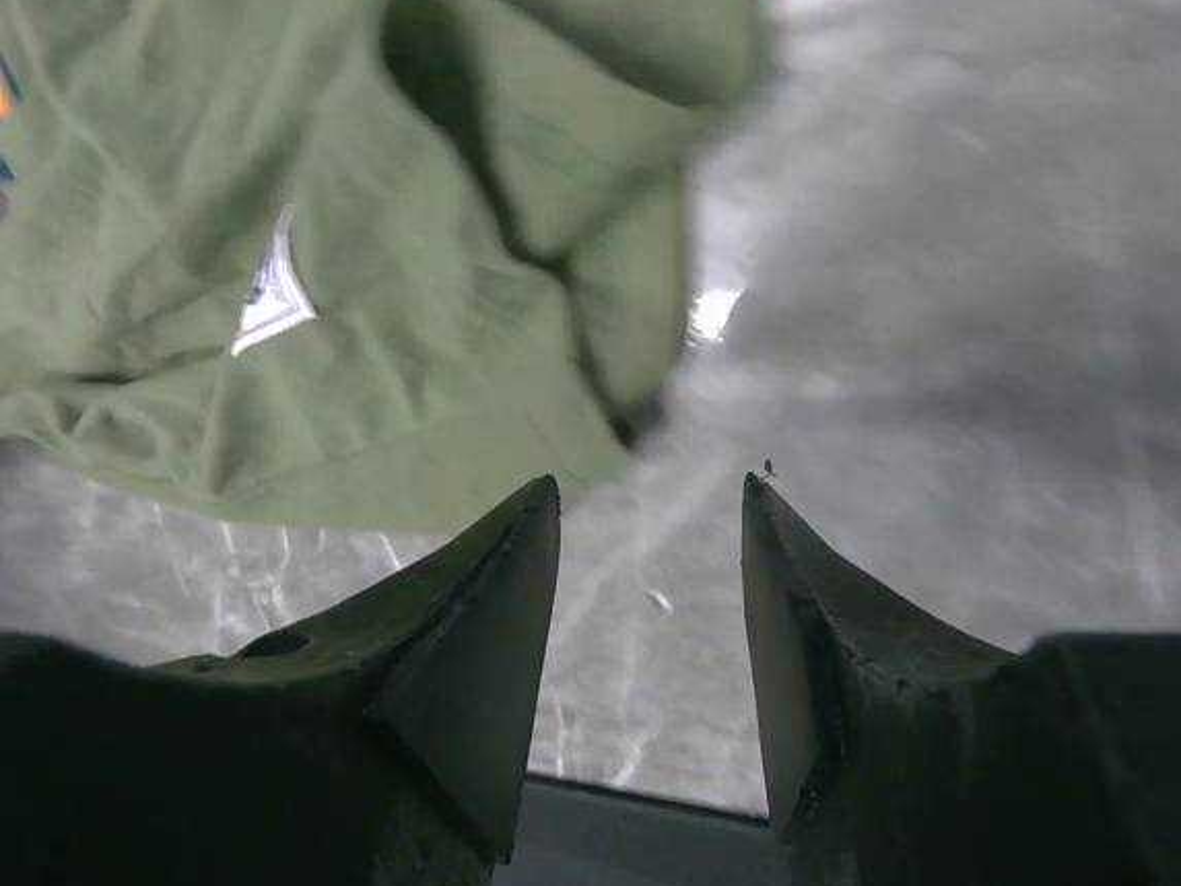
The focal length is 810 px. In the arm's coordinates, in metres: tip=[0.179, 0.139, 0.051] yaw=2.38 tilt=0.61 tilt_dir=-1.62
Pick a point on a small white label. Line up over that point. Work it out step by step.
Small white label: at (277, 305)
Where the gripper would land: (732, 410)
Offset right in the picture ≈ -0.103 m
Offset up in the picture ≈ 0.020 m
Picture right, in the arm's axes = (cos(yaw), sin(yaw)) = (cos(2.38), sin(2.38)) = (-0.724, 0.690)
Picture up, in the arm's axes = (-sin(yaw), cos(yaw)) = (-0.690, -0.724)
Move = offset right × picture right + offset up × picture up = -0.103 × (-0.724, 0.690) + 0.020 × (-0.690, -0.724) = (0.061, -0.086) m
Target = tip + move = (0.179, 0.139) + (0.061, -0.086) = (0.240, 0.053) m
Distance to move = √(0.061² + (-0.086)²) = 0.105 m
Lined up before the move (within 0.02 m)? 0.105 ≥ 0.02, so no
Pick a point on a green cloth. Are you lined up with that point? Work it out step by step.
Green cloth: at (464, 95)
Where the gripper would land: (732, 410)
Offset right in the picture ≈ -0.051 m
Offset up in the picture ≈ 0.068 m
Picture right, in the arm's axes = (cos(yaw), sin(yaw)) = (cos(2.38), sin(2.38)) = (-0.724, 0.690)
Picture up, in the arm's axes = (-sin(yaw), cos(yaw)) = (-0.690, -0.724)
Move = offset right × picture right + offset up × picture up = -0.051 × (-0.724, 0.690) + 0.068 × (-0.690, -0.724) = (-0.010, -0.084) m
Target = tip + move = (0.179, 0.139) + (-0.010, -0.084) = (0.169, 0.055) m
Distance to move = √((-0.010)² + (-0.084)²) = 0.085 m
Lined up (within 0.02 m)? 0.085 ≥ 0.02, so no
